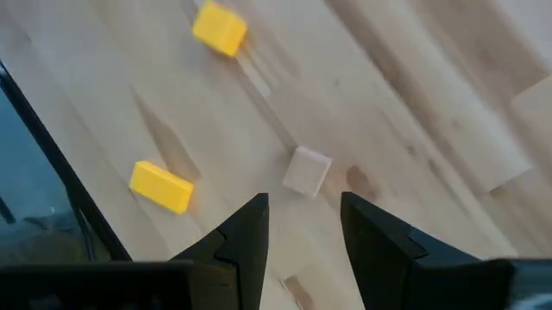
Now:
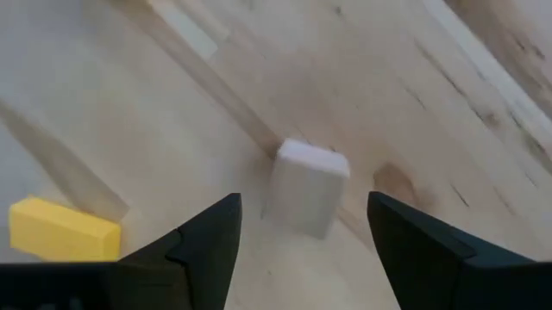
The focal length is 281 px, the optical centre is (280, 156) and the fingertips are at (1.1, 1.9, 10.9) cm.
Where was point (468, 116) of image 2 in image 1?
[399, 147]
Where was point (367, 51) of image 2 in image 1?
[351, 107]
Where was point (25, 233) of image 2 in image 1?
[140, 180]
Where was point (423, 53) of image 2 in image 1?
[380, 112]
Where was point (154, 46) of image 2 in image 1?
[238, 86]
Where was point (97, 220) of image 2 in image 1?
[181, 180]
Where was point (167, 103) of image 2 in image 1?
[238, 118]
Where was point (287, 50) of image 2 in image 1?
[309, 99]
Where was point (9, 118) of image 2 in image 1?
[144, 112]
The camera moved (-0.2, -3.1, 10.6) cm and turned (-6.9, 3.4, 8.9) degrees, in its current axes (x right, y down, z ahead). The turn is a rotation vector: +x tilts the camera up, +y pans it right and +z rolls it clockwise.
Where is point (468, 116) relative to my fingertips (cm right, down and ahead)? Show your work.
Same point in image 1: (399, 147)
Lens distortion: small
Corrected for the turn = (399, 147) rotated by (6.9, -3.4, -8.9) degrees = (376, 97)
Parallax in x = 376 - 468 = -92 px
Pixels from centre = 376 - 280 = 96 px
Depth = (focal length × move right - pixels from centre × move ahead) / parallax = (281 × (-0.2) - 96 × 10.6) / (-92) = (-56.2 - 1017.6) / (-92) = -1073.8 / (-92) = 11.7 cm
Right of the camera = (x - centre x) × depth / focal length = (468 - 280) × 11.7 / 281 = 7.8 cm
Down from the camera = (y - centre y) × depth / focal length = (116 - 156) × 11.7 / 281 = -1.7 cm
From the fingertips = (right, down, depth) - fingertips = (7.8, -1.7, 11.7) - (1.1, 1.9, 10.9) = (6.7, -3.6, 0.8) cm
Between the fingers? no
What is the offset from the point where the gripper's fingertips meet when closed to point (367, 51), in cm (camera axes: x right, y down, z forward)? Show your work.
Same point in image 1: (351, 107)
Lens distortion: small
Corrected for the turn = (351, 107) rotated by (6.9, -3.4, -8.9) degrees = (324, 63)
Parallax in x = 324 - 367 = -43 px
Pixels from centre = 324 - 280 = 44 px
Depth = (focal length × move right - pixels from centre × move ahead) / parallax = (281 × (-0.2) - 44 × 10.6) / (-43) = (-56.2 - 466.4) / (-43) = -522.6 / (-43) = 12.2 cm
Right of the camera = (x - centre x) × depth / focal length = (367 - 280) × 12.2 / 281 = 3.8 cm
Down from the camera = (y - centre y) × depth / focal length = (51 - 156) × 12.2 / 281 = -4.6 cm
From the fingertips = (right, down, depth) - fingertips = (3.8, -4.6, 12.2) - (1.1, 1.9, 10.9) = (2.7, -6.5, 1.3) cm
Between the fingers? no
